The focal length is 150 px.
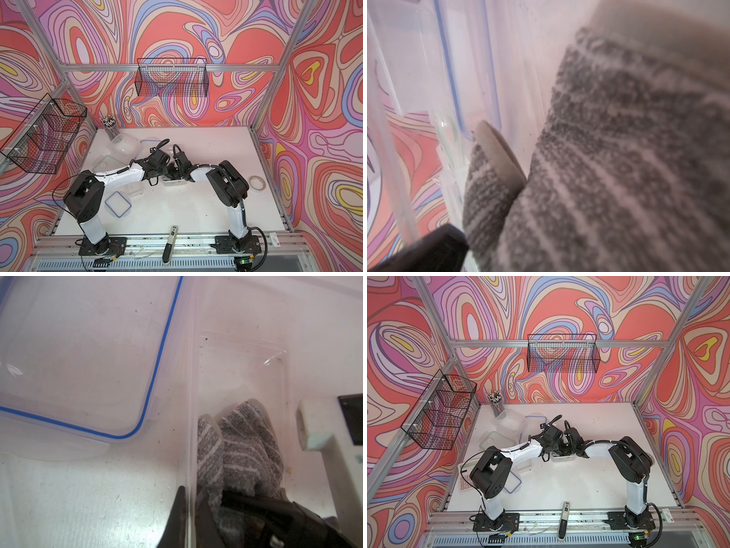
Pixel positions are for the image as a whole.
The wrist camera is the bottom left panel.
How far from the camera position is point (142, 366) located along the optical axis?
15.6 centimetres

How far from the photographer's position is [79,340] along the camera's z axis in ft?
0.488

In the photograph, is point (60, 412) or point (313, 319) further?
point (313, 319)

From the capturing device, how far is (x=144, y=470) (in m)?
0.149

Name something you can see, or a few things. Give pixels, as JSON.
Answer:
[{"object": "grey striped cloth", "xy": [240, 450]}]

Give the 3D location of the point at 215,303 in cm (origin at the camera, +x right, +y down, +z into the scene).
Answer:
(4.0, -12.0, 17.6)

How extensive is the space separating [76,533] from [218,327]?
0.774 ft

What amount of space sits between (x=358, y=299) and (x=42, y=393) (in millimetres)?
430

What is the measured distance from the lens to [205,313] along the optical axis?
17.3 centimetres

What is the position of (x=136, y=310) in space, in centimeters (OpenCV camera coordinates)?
(-4.7, -9.9, 16.0)

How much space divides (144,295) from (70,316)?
0.076 metres

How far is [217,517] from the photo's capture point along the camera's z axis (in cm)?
11.2

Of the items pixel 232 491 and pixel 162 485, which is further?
pixel 162 485

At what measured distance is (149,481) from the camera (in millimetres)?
149

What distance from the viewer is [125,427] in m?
0.149

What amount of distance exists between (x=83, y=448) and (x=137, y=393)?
6.7 centimetres

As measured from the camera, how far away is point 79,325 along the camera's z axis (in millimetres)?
150

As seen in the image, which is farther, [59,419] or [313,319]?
[313,319]
